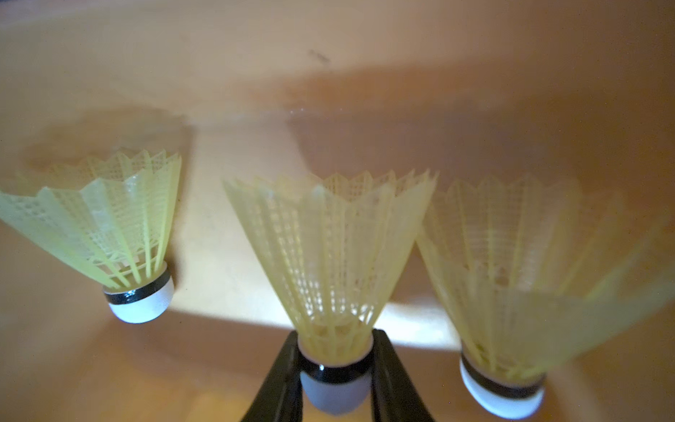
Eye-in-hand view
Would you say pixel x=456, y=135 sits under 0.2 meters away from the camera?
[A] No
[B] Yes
B
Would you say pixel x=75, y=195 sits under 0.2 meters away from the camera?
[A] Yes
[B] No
A
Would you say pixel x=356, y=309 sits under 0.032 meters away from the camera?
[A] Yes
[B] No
B
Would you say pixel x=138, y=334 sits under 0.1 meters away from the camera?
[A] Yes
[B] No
B
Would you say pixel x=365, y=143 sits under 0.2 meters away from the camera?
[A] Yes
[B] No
A
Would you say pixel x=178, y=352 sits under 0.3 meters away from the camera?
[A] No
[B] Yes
B
